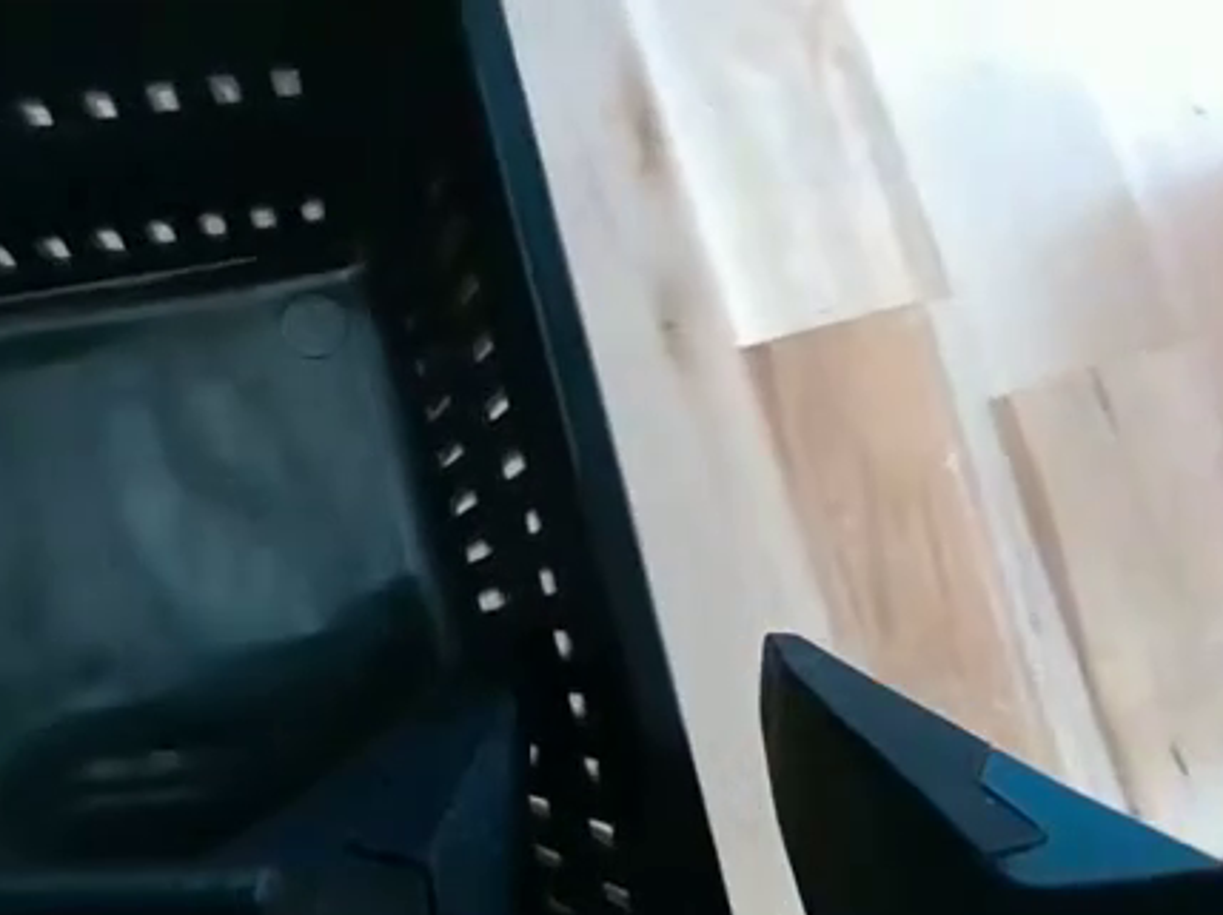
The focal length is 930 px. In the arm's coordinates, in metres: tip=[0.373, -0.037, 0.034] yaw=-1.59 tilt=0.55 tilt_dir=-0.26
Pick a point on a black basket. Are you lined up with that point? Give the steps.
Black basket: pixel (18, 209)
Going straight down, the gripper lands at: (658, 675)
Gap right in the image ≈ -0.088 m
Gap up in the image ≈ 0.066 m
Image right, in the arm's axes = (cos(yaw), sin(yaw)) = (cos(-1.59), sin(-1.59)) = (-0.019, -1.000)
Image up, in the arm's axes = (-sin(yaw), cos(yaw)) = (1.000, -0.019)
Move = gap right × image right + gap up × image up = -0.088 × (-0.019, -1.000) + 0.066 × (1.000, -0.019) = (0.068, 0.087) m
New position = tip + move = (0.373, -0.037) + (0.068, 0.087) = (0.441, 0.050) m
Distance to move = √(0.068² + 0.087²) = 0.110 m
Lined up (within 0.02 m)? 0.110 ≥ 0.02, so no
